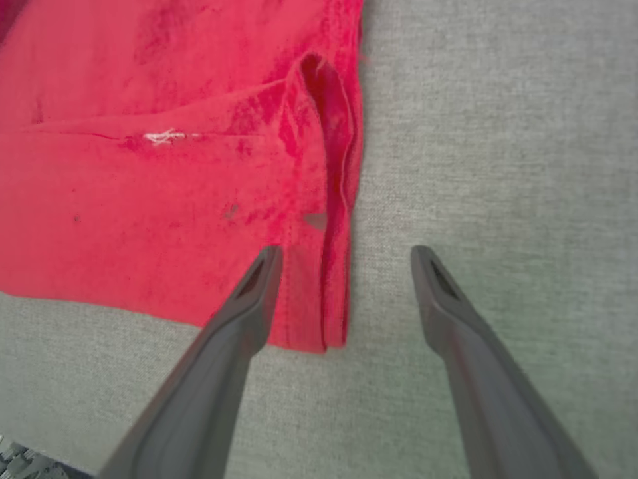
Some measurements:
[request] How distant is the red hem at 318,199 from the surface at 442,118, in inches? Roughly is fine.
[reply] About 2 inches.
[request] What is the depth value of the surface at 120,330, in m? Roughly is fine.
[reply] About 0.15 metres.
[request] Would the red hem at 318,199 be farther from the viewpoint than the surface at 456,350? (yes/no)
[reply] Yes.
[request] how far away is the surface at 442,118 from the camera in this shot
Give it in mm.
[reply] About 115 millimetres.
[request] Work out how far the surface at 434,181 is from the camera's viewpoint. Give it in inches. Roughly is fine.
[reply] About 5 inches.
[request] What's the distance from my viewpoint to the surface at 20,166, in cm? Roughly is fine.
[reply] About 17 centimetres.
